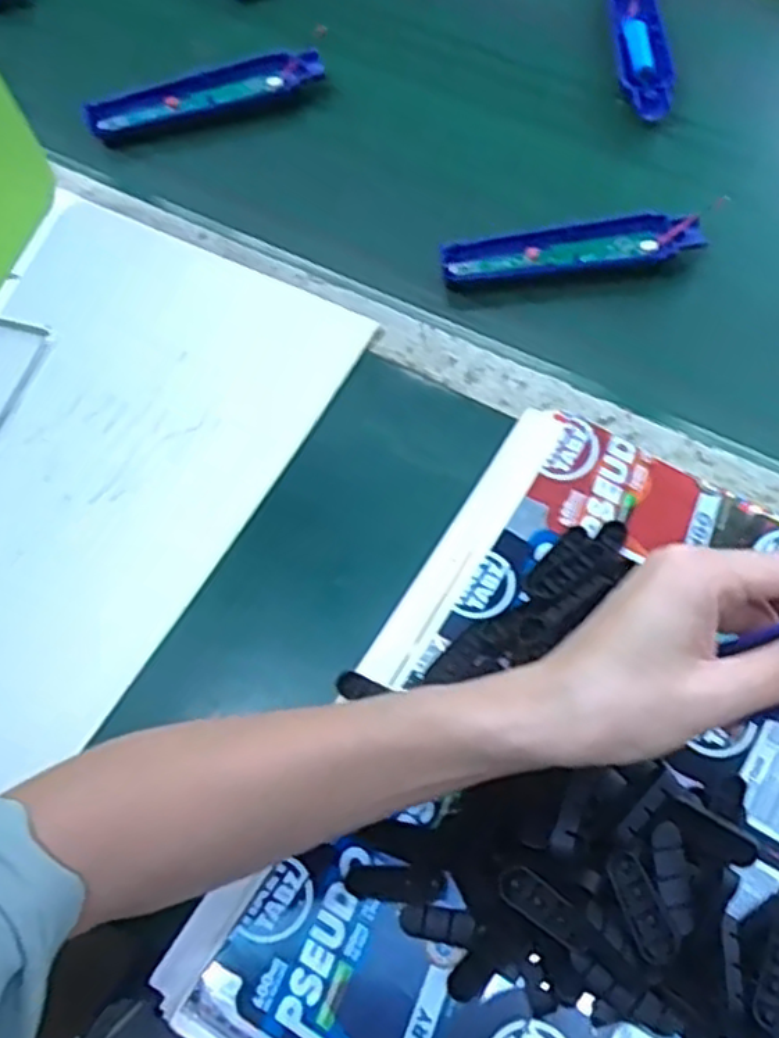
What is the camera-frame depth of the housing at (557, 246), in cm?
58.6
